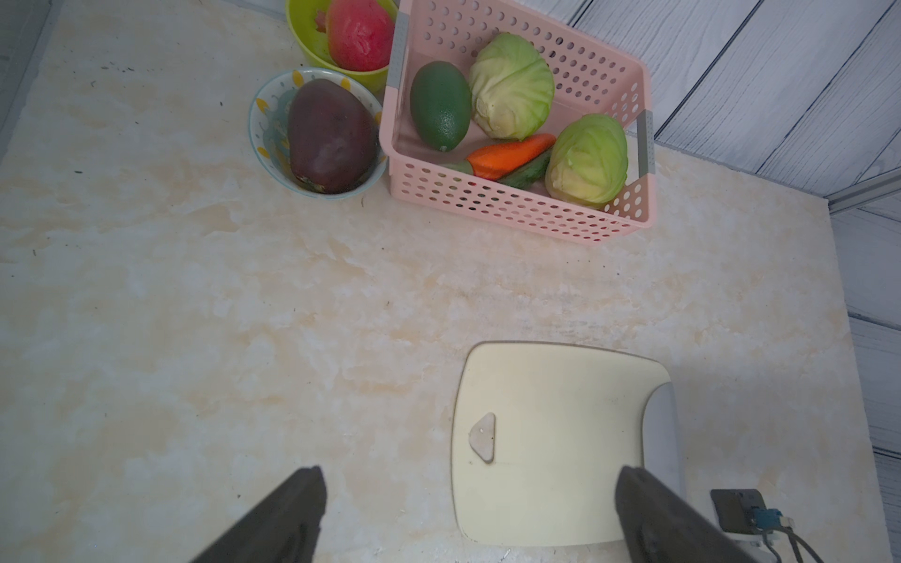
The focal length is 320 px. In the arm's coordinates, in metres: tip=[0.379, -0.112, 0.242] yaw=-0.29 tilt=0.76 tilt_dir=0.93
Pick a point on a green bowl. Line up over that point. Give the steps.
Green bowl: pixel (302, 30)
Spot straight below the gripper: (385, 400)
Gap right in the image: about -0.100 m
Gap up in the image: about 0.342 m
Image right, in the arm's axes = (cos(yaw), sin(yaw)) = (cos(-0.29), sin(-0.29)) = (0.958, -0.286)
Image up, in the arm's axes = (-sin(yaw), cos(yaw)) = (0.286, 0.958)
Move = gap right * image right + gap up * image up = -0.100 * (0.958, -0.286) + 0.342 * (0.286, 0.958) = (0.002, 0.356) m
New position = tip + move = (0.379, -0.112) + (0.002, 0.356) = (0.381, 0.244) m
Distance to move = sqrt(0.002^2 + 0.356^2) = 0.356 m
Already lined up (within 0.02 m)? 0.356 >= 0.02, so no
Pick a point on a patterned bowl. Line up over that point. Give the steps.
Patterned bowl: pixel (263, 123)
Spot straight below the gripper: (385, 400)
Gap right in the image: about -0.120 m
Gap up in the image: about 0.226 m
Image right, in the arm's axes = (cos(yaw), sin(yaw)) = (cos(-0.29), sin(-0.29)) = (0.958, -0.286)
Image up, in the arm's axes = (-sin(yaw), cos(yaw)) = (0.286, 0.958)
Move = gap right * image right + gap up * image up = -0.120 * (0.958, -0.286) + 0.226 * (0.286, 0.958) = (-0.050, 0.251) m
New position = tip + move = (0.379, -0.112) + (-0.050, 0.251) = (0.329, 0.139) m
Distance to move = sqrt((-0.050)^2 + 0.251^2) = 0.256 m
Already lined up (within 0.02 m)? 0.256 >= 0.02, so no
